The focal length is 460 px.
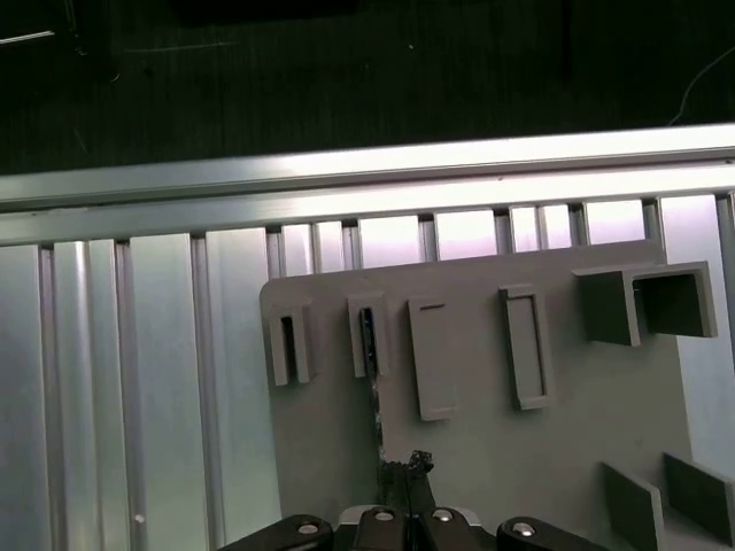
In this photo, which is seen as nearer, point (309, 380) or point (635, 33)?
point (309, 380)

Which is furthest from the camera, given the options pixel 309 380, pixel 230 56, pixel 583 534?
pixel 230 56

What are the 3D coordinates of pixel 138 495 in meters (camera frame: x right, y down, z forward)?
(-0.116, 0.109, 0.230)

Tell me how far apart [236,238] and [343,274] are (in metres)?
0.059

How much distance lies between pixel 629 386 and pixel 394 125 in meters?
0.917

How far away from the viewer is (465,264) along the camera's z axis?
22.9 centimetres

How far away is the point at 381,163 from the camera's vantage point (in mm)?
235

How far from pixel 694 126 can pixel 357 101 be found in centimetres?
90.0

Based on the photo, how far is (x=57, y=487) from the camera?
229 mm

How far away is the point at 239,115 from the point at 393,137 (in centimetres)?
35.7

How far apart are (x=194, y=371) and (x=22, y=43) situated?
123.3 centimetres

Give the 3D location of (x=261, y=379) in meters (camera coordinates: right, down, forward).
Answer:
(-0.053, 0.049, 0.230)

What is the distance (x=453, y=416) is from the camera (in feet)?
0.710

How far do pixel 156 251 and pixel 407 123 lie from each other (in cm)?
90.8

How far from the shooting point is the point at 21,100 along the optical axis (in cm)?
104.9

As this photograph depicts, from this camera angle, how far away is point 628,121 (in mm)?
1058

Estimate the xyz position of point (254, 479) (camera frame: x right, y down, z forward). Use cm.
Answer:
(-5.7, 10.0, 23.0)

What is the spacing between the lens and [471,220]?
237 millimetres

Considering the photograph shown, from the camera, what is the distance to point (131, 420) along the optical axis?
9.07 inches

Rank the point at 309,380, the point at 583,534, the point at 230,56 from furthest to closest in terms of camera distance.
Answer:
the point at 230,56 → the point at 583,534 → the point at 309,380

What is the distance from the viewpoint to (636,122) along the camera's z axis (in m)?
1.059

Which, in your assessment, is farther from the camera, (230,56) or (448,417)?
(230,56)

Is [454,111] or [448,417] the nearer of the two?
[448,417]
